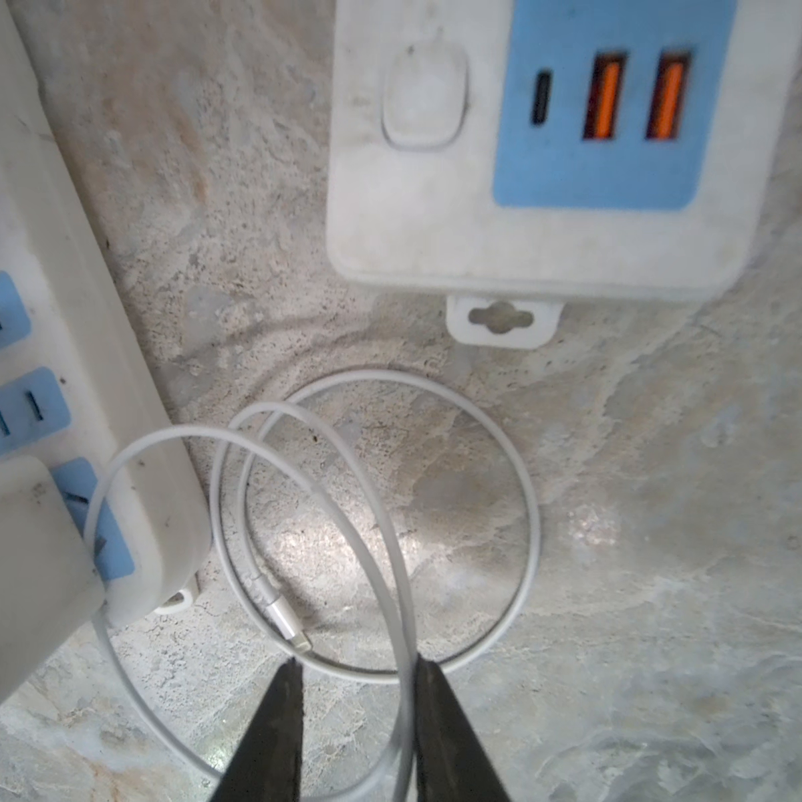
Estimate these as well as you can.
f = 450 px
- tool tip to the long power strip seen at (17, 321): 12.2cm
